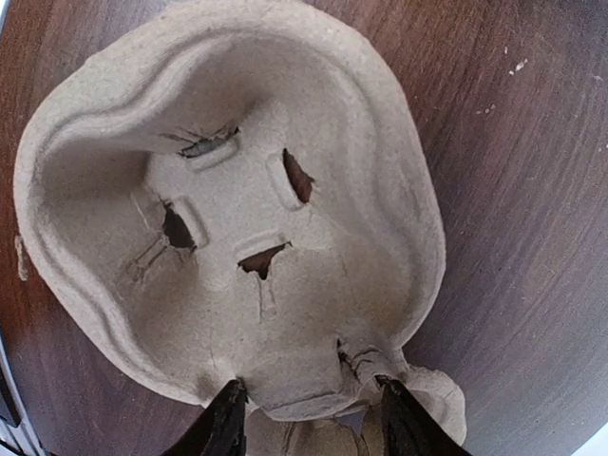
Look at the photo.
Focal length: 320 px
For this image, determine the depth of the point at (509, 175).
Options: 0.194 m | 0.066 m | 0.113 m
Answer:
0.113 m
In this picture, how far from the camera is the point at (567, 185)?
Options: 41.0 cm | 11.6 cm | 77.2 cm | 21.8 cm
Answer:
11.6 cm
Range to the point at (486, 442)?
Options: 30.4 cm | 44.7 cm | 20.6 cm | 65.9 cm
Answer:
20.6 cm
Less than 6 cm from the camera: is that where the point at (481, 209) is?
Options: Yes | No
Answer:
No
